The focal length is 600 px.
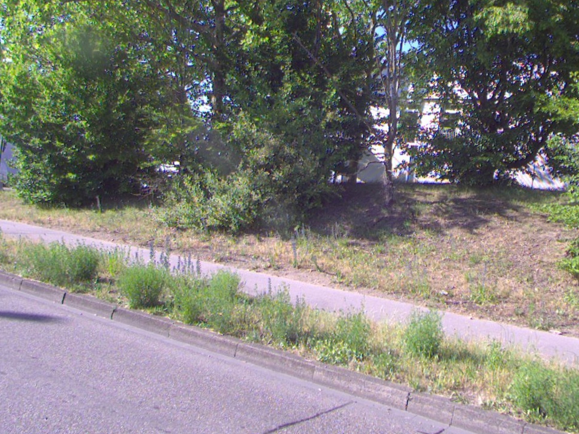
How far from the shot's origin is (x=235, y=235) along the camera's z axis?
554 inches

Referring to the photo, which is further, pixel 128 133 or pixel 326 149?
pixel 128 133

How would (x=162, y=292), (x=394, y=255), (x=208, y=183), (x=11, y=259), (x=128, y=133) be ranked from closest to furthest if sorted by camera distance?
(x=162, y=292)
(x=11, y=259)
(x=394, y=255)
(x=208, y=183)
(x=128, y=133)

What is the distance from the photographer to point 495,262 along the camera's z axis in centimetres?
1097

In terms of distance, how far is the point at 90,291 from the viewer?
324 inches

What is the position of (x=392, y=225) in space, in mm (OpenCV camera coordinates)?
(2337, 184, 13314)

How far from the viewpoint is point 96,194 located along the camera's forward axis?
17584 mm

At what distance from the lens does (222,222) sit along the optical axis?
14302 millimetres

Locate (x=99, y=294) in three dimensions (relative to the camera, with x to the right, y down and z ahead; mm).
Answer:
(-2494, 990, 8160)

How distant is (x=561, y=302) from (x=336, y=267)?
163 inches

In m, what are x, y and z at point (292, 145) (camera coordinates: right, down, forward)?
(0.10, -1.68, 14.80)

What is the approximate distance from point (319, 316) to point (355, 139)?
36.7ft

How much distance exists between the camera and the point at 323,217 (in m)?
14.2

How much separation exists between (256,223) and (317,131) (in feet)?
10.2

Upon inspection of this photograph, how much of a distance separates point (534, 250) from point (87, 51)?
13.0 m

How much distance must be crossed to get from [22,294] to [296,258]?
15.7 feet

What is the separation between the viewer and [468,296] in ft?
31.8

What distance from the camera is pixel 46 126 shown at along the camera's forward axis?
17683 millimetres

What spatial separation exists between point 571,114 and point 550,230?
232 centimetres

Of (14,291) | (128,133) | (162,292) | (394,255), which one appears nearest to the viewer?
(162,292)

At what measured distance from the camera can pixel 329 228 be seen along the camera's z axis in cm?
1362

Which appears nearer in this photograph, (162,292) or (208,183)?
(162,292)
